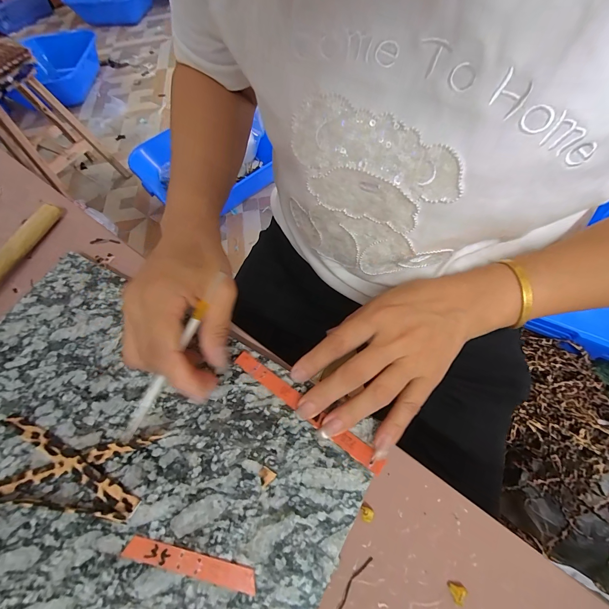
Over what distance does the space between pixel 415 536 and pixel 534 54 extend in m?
0.264

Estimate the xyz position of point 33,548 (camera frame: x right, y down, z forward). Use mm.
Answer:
(-178, 160, 193)

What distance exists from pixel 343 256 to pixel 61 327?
26.3 cm

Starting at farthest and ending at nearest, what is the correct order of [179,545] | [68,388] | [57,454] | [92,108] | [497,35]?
[92,108]
[68,388]
[57,454]
[179,545]
[497,35]

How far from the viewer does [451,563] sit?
187 mm

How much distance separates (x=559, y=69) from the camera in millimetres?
113

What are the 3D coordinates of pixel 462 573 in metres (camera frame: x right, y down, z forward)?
(0.099, 0.168, 0.184)

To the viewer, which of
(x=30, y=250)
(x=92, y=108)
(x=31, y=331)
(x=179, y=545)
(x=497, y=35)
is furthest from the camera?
(x=92, y=108)

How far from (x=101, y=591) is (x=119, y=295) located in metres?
0.217

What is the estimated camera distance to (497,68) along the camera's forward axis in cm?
12.1

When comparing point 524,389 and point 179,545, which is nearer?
point 179,545

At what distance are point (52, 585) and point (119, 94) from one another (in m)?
2.204

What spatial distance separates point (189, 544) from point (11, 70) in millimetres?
1414

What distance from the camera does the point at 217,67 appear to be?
0.885 feet

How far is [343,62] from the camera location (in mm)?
145

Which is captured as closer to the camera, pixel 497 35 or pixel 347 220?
pixel 497 35

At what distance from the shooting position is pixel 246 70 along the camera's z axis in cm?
17.4

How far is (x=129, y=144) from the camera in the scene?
1.506 m

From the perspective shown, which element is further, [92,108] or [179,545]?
[92,108]

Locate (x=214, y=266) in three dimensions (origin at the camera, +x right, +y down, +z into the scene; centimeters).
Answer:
(-6.5, -2.7, 21.3)

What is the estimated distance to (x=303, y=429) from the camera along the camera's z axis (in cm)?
21.5

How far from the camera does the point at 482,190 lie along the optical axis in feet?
0.486

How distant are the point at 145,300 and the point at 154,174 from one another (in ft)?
4.317
